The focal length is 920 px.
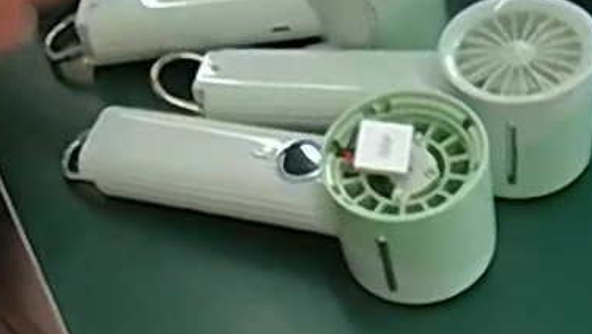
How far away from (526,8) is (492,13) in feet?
0.046

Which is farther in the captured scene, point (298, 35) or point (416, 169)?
point (298, 35)

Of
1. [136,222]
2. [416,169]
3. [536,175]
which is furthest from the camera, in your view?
[136,222]

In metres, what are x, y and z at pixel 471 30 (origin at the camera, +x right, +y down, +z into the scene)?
(0.073, -0.056, 0.388)

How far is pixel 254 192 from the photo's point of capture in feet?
1.231

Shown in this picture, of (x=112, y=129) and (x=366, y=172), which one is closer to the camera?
(x=366, y=172)

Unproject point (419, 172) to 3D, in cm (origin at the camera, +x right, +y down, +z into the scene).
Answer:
(4.7, 0.2, 34.9)

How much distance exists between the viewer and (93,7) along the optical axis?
0.451 metres

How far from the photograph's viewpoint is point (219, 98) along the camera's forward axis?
16.47 inches

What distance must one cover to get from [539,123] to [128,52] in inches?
7.92

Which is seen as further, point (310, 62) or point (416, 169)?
point (310, 62)

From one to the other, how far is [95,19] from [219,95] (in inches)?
3.06

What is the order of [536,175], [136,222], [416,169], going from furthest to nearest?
1. [136,222]
2. [536,175]
3. [416,169]

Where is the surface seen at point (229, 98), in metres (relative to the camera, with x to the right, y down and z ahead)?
(-0.030, -0.031, 0.419)

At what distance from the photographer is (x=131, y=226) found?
1.400ft

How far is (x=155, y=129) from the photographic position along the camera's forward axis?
39.6cm

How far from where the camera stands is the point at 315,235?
0.379m

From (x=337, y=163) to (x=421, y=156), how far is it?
32 mm

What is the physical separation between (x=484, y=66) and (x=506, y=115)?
27mm

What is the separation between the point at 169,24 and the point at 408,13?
0.113 meters

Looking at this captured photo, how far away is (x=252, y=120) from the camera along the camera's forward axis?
16.21 inches

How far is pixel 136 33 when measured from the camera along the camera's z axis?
1.463 ft

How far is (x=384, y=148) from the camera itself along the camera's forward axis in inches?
13.65
